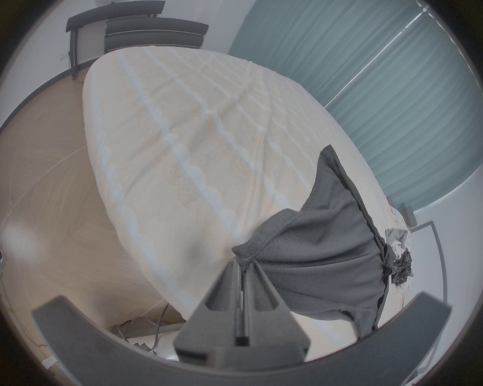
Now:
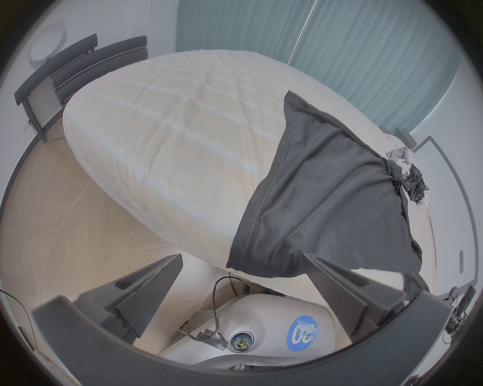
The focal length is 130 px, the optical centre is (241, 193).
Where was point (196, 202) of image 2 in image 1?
[163, 261]
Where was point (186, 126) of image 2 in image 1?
[189, 152]
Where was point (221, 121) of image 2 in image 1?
[233, 159]
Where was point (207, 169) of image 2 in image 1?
[189, 225]
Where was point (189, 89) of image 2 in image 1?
[216, 101]
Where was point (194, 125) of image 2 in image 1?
[199, 154]
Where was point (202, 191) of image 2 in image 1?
[174, 251]
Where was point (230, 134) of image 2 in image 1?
[235, 183]
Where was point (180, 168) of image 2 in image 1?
[159, 211]
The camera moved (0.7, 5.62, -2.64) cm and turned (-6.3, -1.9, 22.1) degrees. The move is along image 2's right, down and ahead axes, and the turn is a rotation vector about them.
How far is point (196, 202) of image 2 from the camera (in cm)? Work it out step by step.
Same point in image 1: (163, 261)
Lens distortion: too large to triangulate
Depth ≈ 12.5 cm
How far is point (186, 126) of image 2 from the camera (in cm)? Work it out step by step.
Same point in image 1: (189, 152)
Lens distortion: too large to triangulate
Depth ≈ 15.9 cm
